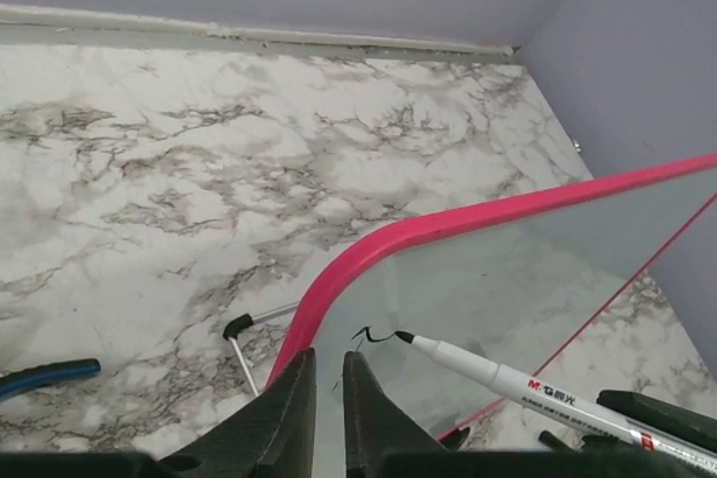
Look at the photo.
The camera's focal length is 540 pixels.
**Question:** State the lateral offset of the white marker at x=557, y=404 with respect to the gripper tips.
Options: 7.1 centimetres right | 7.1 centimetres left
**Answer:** 7.1 centimetres right

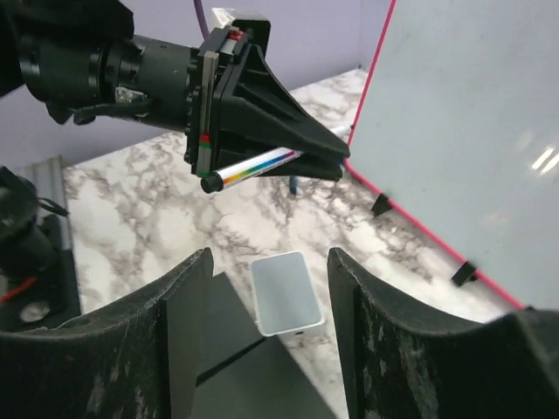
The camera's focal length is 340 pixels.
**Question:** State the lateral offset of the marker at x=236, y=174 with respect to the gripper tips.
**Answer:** 1.8 centimetres left

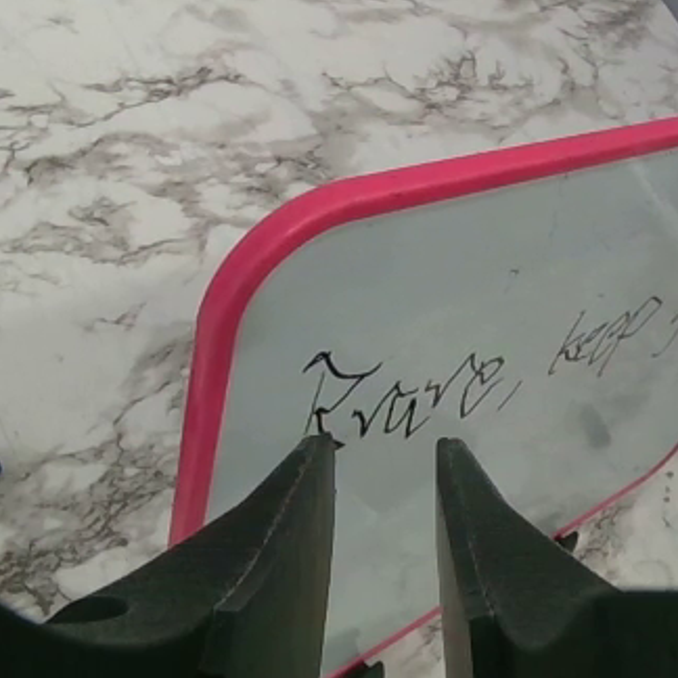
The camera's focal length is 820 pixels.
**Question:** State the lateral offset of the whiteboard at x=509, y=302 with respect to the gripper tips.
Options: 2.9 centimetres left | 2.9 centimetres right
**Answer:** 2.9 centimetres right

